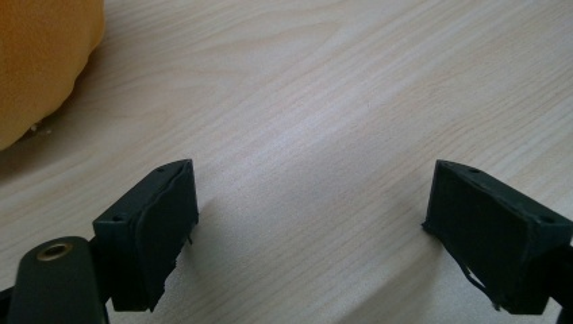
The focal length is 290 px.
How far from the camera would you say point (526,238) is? 0.061 m, roughly.
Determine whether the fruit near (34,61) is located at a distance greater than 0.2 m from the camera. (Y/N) N
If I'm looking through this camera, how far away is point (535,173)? Around 0.114 m.
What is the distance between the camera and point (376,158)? I'd estimate 0.118 m.
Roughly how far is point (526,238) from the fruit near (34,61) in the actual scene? It comes to 0.141 m.
